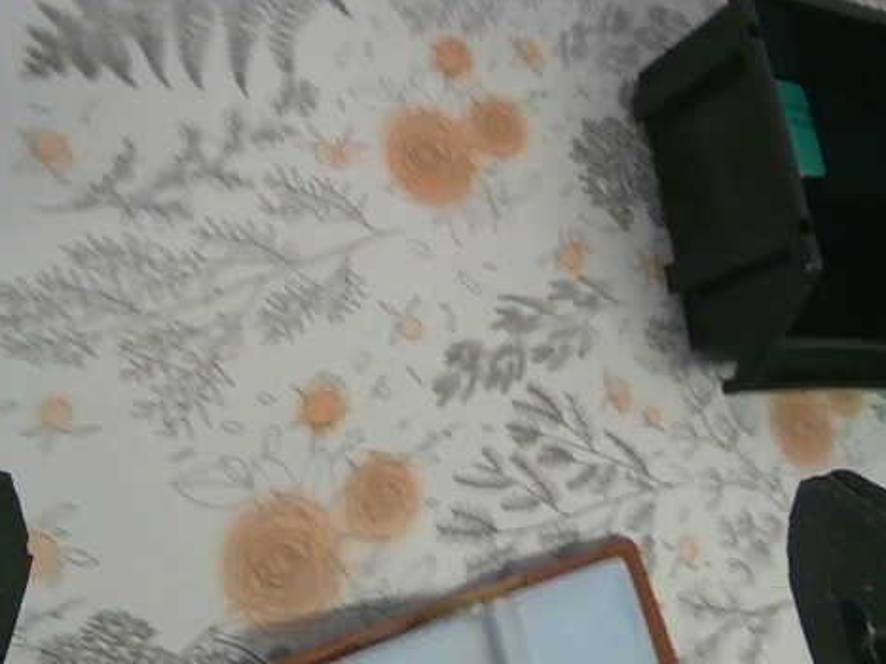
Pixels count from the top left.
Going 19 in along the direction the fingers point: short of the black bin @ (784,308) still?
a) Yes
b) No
b
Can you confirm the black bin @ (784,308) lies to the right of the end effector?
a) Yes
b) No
a
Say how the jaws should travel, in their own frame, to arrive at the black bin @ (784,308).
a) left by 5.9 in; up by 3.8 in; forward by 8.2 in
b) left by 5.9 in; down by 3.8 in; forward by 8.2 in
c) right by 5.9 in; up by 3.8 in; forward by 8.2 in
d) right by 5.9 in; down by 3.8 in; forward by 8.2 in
d
